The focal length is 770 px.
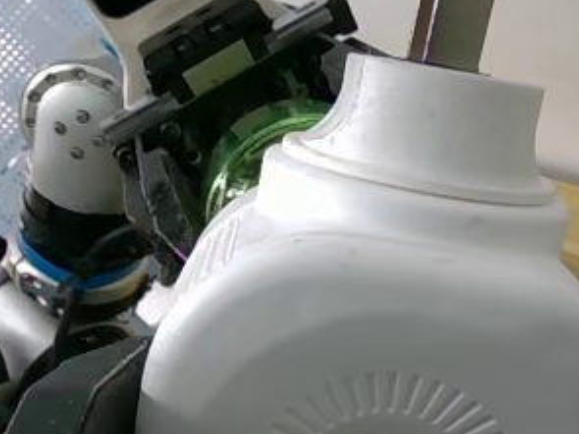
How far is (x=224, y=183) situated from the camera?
0.19m

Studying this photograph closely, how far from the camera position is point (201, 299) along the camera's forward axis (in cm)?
7.9

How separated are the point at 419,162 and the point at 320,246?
14 mm

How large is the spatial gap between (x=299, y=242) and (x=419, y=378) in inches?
0.74

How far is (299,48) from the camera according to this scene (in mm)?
214

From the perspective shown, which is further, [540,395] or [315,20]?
[315,20]

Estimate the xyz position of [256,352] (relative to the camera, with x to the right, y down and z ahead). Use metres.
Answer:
(-0.003, 0.014, 0.078)

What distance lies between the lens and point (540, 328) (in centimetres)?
7.6

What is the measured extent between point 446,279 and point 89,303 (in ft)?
1.04

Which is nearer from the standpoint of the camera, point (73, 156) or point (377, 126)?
point (377, 126)

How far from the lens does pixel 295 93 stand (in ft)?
0.70

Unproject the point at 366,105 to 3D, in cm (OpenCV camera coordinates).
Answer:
(0.8, -1.2, 8.5)

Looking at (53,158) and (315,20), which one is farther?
(53,158)

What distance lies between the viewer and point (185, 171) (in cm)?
21.4

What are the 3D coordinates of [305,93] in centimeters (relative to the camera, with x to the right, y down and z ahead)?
(0.4, -3.4, 21.5)

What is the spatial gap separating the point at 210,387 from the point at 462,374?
2.6 cm

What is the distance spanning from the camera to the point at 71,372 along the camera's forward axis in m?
0.08

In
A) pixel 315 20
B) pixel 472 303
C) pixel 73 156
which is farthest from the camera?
pixel 73 156

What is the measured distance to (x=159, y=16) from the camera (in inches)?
8.55

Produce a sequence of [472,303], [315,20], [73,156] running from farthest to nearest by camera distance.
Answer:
[73,156], [315,20], [472,303]

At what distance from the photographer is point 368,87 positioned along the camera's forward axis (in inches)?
3.33

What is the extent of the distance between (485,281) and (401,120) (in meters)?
0.02
